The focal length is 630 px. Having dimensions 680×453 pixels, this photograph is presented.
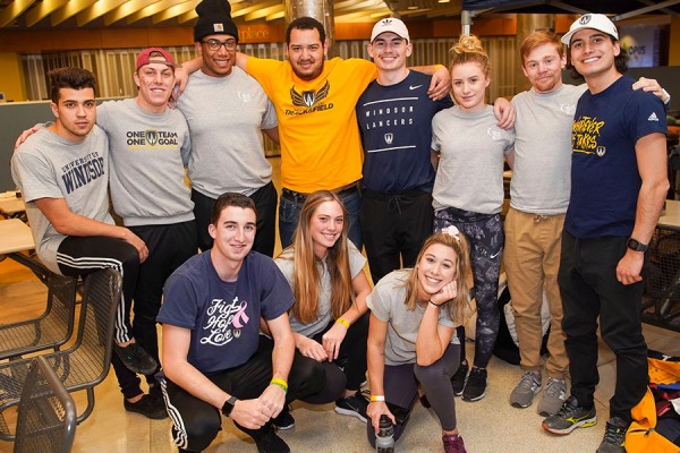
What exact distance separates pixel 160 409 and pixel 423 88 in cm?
205

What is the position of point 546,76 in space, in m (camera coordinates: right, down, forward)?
(0.93, -0.67, 2.83)

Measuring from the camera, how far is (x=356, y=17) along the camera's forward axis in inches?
557

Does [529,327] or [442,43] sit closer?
[529,327]

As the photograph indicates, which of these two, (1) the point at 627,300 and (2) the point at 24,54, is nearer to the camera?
(1) the point at 627,300

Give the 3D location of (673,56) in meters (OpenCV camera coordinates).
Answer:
(7.68, -3.92, 14.55)

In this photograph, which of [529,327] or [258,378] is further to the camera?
[529,327]

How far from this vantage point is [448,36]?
15.3 meters

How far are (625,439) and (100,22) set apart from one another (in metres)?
12.2

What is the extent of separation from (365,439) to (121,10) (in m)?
10.1

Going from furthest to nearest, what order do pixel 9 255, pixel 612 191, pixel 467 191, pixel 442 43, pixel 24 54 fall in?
pixel 442 43 → pixel 24 54 → pixel 9 255 → pixel 467 191 → pixel 612 191

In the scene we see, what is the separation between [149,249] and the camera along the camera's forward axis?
301 centimetres

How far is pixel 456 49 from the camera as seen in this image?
301 cm

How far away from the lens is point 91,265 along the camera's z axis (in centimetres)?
264

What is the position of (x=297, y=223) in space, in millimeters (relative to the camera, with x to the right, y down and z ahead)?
(-215, -14, 3203)

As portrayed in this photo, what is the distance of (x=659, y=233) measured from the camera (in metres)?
3.52

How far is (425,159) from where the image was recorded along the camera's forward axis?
124 inches

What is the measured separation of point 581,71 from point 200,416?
6.53 ft

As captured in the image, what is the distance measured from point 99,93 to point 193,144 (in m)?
10.8

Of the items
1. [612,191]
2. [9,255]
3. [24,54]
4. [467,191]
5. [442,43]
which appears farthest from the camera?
[442,43]

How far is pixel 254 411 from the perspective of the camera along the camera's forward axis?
238cm

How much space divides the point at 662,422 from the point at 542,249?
34.7 inches

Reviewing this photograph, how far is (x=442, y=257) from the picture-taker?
8.63 feet
